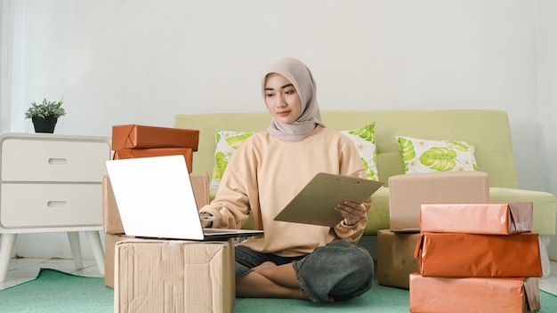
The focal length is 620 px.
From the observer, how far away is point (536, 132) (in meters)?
3.20

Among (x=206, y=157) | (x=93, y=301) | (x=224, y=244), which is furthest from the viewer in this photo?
(x=206, y=157)

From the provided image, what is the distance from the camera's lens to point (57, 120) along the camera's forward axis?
3084 mm

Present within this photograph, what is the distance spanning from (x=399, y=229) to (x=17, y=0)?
2.57 metres

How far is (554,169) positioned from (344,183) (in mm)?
1931

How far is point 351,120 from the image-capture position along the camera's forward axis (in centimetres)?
302

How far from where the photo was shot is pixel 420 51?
323cm

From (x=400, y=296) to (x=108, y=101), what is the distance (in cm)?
206

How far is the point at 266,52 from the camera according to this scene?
3.28 metres

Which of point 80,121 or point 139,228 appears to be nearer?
point 139,228

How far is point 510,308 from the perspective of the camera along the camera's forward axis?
56.9 inches

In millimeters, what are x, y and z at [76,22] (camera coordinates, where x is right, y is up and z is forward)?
(-1113, 736, 3402)

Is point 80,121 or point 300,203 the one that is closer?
point 300,203

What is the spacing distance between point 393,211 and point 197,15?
5.76 feet

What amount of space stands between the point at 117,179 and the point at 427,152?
1755 millimetres

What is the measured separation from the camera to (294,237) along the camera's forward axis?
73.2 inches

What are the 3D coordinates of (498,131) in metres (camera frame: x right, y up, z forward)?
(1.06, 0.12, 2.97)

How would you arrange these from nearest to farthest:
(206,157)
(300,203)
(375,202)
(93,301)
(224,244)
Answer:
(224,244) < (300,203) < (93,301) < (375,202) < (206,157)

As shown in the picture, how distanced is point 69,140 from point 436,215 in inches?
68.2

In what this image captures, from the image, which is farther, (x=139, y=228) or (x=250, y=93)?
(x=250, y=93)

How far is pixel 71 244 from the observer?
290 centimetres

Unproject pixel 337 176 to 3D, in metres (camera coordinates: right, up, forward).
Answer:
(0.14, -0.05, 1.50)

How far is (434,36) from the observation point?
323cm
